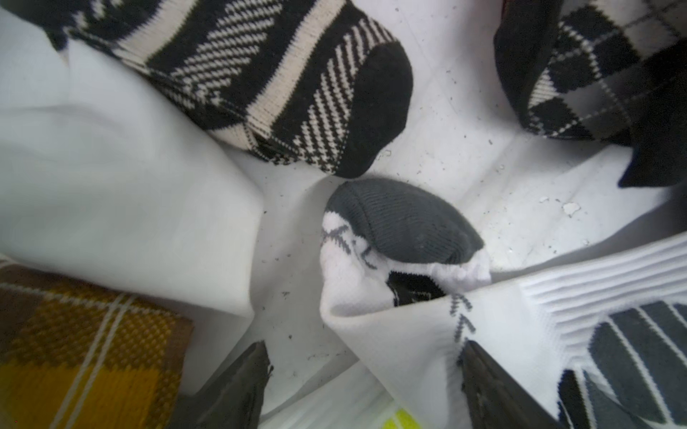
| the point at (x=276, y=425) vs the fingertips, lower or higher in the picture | lower |
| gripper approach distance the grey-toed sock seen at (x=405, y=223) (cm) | 3 |
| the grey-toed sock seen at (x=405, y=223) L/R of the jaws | right |
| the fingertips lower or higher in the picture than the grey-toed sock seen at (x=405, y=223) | lower |
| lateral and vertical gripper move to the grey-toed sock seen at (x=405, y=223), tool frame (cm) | right by 2, up by 4 |
